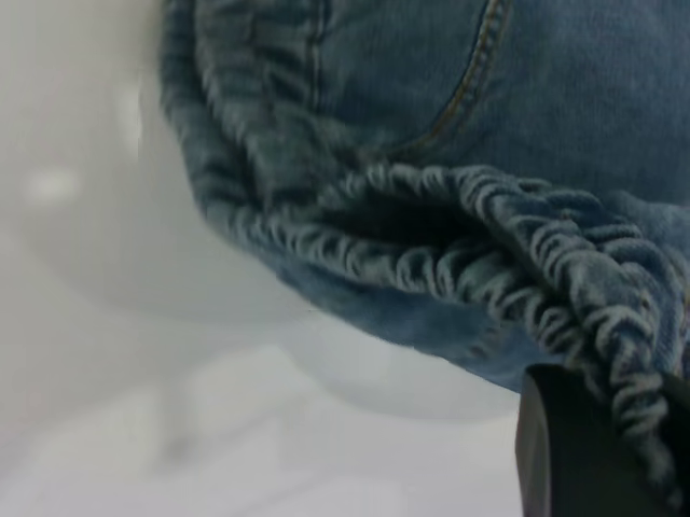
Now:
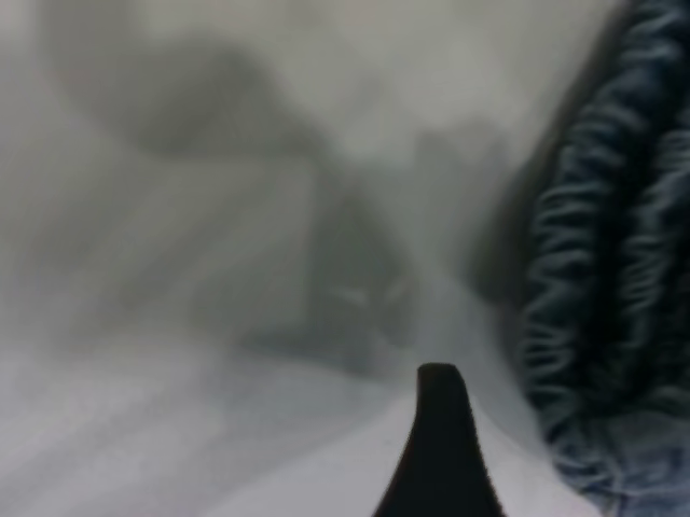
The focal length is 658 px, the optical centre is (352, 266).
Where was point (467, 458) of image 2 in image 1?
on the gripper
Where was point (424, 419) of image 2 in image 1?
on the gripper
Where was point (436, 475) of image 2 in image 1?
on the gripper
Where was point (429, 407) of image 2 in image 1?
on the gripper
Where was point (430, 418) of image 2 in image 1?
on the gripper
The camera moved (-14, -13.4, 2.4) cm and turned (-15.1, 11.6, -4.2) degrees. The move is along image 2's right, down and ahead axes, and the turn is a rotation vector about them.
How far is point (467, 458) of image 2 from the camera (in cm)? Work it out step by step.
In image 1: it moves with the camera, so can't triangulate
Depth by eye ≈ 9.4 cm
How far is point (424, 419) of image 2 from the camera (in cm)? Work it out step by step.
In image 1: it moves with the camera, so can't triangulate
Depth by eye ≈ 10.4 cm
